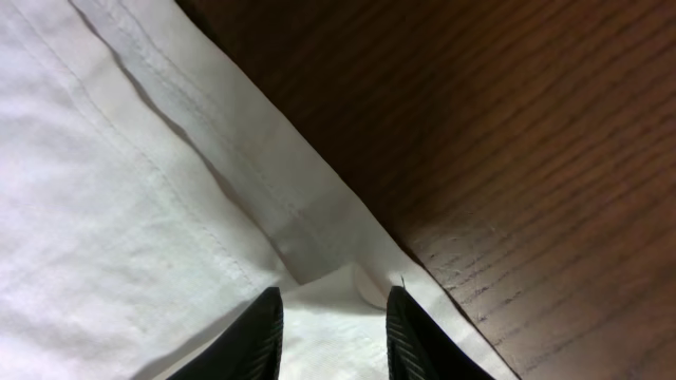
How far is the white fabric seen at [144, 249] in front of your fingers, counting only the direction they point? Use centimetres. 2.5
Does the white fabric seen at [144, 249] appear on the left or right relative to the tool tip? left
Estimate the vertical offset, in the gripper's frame, from the end-effector axis to the white fabric seen at [144, 249]. Use centimetres. 0.4 up
